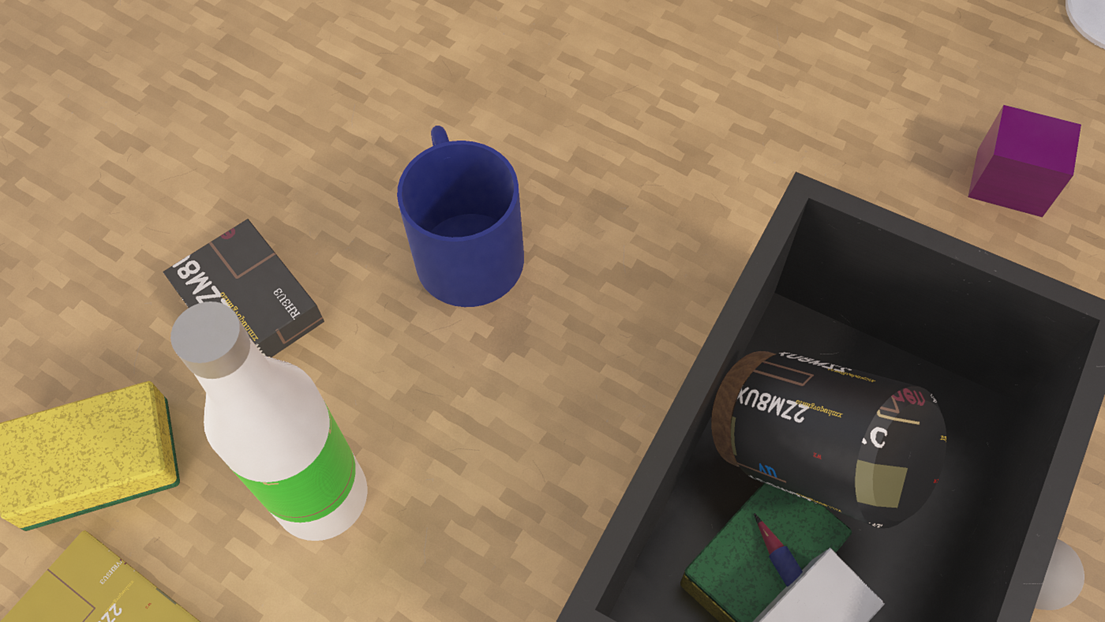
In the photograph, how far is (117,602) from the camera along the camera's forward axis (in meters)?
0.61

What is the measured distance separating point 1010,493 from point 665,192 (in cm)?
31.3

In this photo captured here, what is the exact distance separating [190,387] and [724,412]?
0.36 m

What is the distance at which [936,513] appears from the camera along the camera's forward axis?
0.64 m

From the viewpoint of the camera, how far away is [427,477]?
659 millimetres

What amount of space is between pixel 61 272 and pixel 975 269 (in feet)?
2.00

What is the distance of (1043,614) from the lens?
612mm

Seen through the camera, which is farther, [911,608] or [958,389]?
[958,389]

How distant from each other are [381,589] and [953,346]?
0.39 m

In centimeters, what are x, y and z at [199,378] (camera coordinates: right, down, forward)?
(-15.9, 3.0, 46.5)

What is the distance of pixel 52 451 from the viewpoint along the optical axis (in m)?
0.64

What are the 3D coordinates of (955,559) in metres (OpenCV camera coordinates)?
(0.245, 0.151, 0.626)

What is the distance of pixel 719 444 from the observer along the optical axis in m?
0.60

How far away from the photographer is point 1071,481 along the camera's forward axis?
52.6 centimetres

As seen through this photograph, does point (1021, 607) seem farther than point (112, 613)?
No

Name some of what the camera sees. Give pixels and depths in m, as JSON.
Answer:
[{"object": "sponge", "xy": [743, 555], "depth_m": 0.595}]

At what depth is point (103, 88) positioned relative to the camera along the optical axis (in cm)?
81.2

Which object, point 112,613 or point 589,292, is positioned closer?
point 112,613
